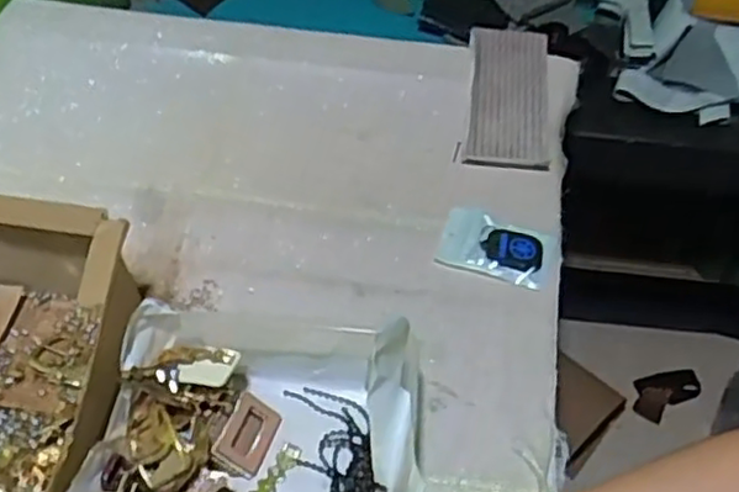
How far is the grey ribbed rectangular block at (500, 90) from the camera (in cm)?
80.8
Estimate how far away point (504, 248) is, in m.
0.700
